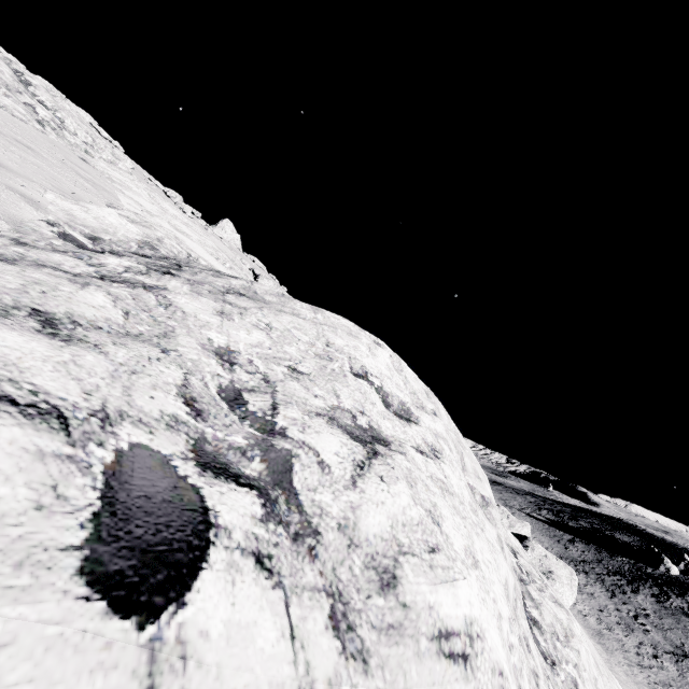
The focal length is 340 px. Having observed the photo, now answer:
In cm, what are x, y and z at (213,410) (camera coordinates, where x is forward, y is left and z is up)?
(299, 113, -57)

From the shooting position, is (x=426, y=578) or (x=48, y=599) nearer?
(x=48, y=599)

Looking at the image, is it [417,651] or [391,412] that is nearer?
[417,651]

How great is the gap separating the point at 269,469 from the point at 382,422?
204 cm

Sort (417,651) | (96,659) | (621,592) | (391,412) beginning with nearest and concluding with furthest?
(96,659)
(417,651)
(391,412)
(621,592)

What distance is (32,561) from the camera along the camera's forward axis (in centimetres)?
131

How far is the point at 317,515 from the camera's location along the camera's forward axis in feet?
8.98

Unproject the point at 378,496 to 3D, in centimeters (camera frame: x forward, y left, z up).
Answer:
(317, -31, -140)

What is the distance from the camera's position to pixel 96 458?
74.4 inches

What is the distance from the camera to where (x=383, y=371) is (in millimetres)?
5488

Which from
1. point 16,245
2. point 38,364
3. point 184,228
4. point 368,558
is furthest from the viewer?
point 184,228

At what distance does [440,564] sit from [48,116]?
17.4m

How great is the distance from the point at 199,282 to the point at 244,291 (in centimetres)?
74

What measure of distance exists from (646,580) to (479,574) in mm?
60282

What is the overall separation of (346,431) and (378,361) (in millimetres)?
2065

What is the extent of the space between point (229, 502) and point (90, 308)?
6.82 feet

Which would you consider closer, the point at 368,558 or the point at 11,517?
the point at 11,517

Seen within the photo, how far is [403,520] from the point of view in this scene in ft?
10.3

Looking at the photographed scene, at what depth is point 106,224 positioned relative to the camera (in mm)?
5844

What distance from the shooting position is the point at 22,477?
1514mm

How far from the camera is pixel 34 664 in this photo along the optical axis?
3.56ft

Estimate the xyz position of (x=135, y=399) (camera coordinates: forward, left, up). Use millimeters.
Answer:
(2430, 1477, -391)

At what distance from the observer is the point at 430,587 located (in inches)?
108
